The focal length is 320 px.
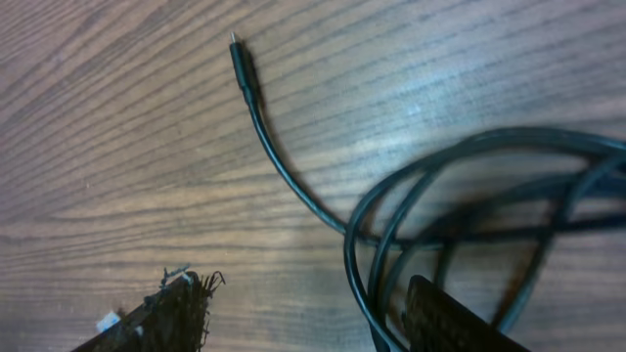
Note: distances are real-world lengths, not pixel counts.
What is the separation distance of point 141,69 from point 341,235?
151mm

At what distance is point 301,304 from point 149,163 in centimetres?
11.9

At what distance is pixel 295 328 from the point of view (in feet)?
0.510

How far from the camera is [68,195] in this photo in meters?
0.214

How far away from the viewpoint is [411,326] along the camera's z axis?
3.61 inches

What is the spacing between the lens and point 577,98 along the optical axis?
0.112 metres

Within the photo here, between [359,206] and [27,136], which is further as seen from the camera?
[27,136]

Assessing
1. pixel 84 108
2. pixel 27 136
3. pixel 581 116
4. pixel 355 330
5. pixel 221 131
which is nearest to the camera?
pixel 581 116

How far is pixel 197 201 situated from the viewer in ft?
0.573

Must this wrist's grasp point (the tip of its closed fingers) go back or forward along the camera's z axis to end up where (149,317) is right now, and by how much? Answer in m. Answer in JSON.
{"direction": "back", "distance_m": 0.030}

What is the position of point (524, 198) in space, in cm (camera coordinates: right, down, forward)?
(8.1, 0.9, 11.8)

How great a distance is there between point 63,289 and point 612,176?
1.016 feet

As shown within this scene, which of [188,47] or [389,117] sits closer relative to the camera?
[389,117]

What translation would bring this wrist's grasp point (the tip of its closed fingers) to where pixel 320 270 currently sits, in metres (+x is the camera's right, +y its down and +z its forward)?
(0.005, 0.010, 0.055)

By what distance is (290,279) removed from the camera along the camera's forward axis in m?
0.155

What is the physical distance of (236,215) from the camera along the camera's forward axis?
0.166 metres

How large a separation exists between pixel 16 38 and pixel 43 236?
14.5 centimetres

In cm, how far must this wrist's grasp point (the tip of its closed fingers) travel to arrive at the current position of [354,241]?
4.6

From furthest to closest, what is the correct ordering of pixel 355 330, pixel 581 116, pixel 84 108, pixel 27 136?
pixel 27 136, pixel 84 108, pixel 355 330, pixel 581 116

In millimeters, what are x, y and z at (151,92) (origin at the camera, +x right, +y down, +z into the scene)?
(-93, -48, 184)

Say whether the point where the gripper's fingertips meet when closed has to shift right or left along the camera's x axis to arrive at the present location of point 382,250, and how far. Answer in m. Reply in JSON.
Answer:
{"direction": "right", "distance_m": 0.030}

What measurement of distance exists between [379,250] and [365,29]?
9.5 centimetres

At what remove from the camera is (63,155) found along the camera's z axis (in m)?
0.215

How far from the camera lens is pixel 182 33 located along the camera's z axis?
0.174 meters

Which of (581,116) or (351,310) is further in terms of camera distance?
(351,310)

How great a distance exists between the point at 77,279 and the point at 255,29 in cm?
20.3

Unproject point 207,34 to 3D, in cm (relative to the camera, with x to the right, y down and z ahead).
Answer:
(-5.4, -7.4, 16.8)
